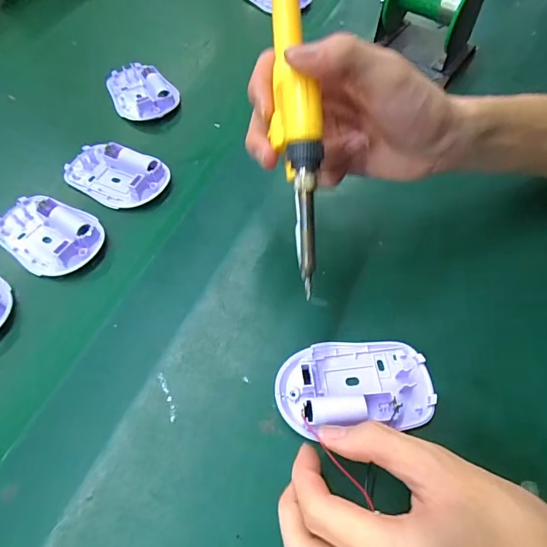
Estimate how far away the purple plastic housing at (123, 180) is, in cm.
35.8
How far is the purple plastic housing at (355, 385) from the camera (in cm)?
26.2
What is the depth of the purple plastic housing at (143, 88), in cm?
42.4
